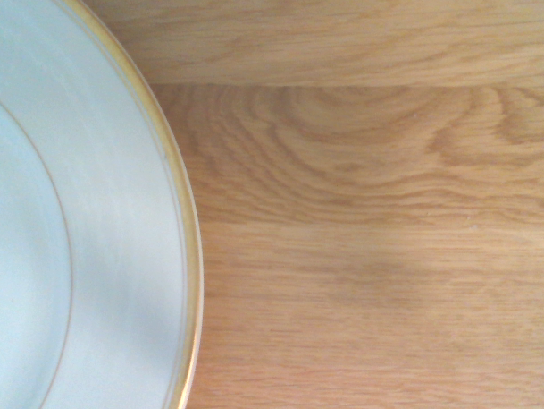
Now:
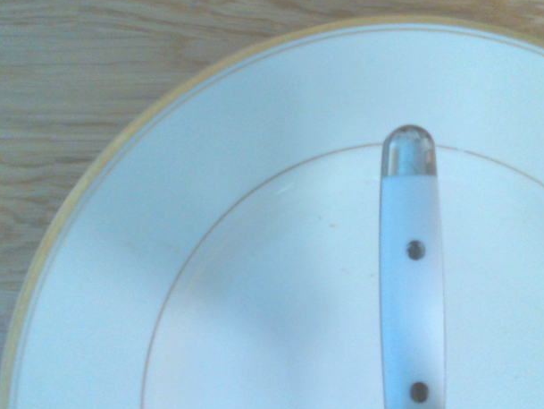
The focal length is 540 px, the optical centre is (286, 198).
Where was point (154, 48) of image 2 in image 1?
out of view
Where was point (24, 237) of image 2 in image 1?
out of view
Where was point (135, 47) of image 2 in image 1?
out of view
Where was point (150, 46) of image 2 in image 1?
out of view
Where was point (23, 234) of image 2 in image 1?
out of view
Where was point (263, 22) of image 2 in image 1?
out of view
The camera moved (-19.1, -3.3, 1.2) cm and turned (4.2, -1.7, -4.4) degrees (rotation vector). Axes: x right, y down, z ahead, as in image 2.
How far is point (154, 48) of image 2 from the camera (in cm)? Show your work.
Match in image 1: out of view, so can't triangulate
Estimated depth ≈ 18.9 cm
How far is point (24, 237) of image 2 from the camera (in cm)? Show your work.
Match in image 1: out of view, so can't triangulate
Estimated depth ≈ 18.3 cm
